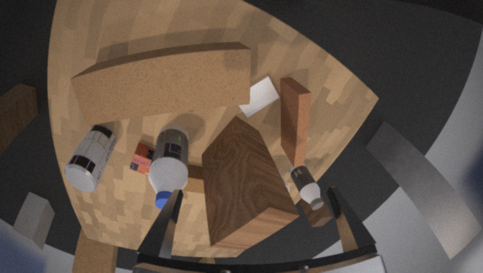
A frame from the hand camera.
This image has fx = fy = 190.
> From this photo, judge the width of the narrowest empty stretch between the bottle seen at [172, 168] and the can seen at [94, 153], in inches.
3.6
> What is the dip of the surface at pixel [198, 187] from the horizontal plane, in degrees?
0
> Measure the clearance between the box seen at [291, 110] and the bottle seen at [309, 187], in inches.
3.1
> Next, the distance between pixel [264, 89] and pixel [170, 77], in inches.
6.6
